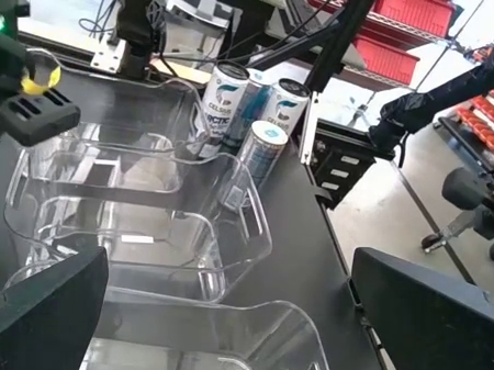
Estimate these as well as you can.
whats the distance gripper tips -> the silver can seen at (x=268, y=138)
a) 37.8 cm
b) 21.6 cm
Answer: a
